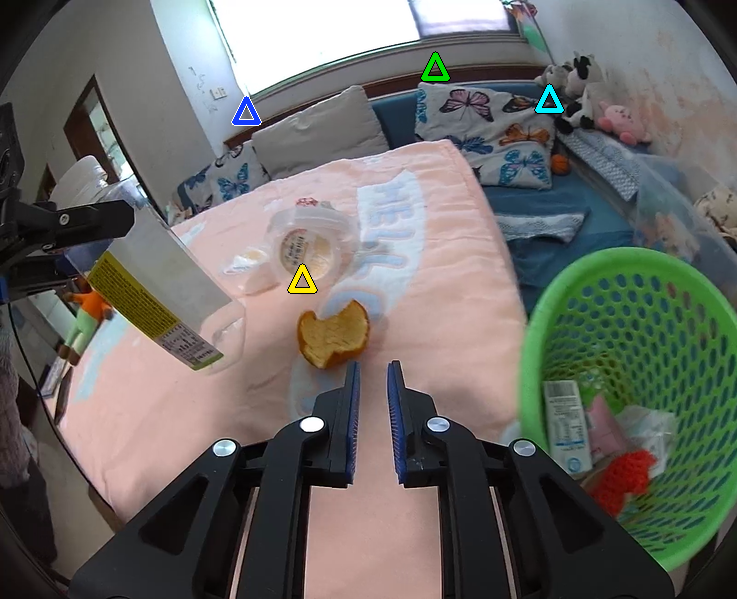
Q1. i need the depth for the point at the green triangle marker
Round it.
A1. Somewhere near 1.35 m.

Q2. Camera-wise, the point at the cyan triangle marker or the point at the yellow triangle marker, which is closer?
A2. The point at the yellow triangle marker is closest.

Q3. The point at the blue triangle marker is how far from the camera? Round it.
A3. The depth is 1.68 m.

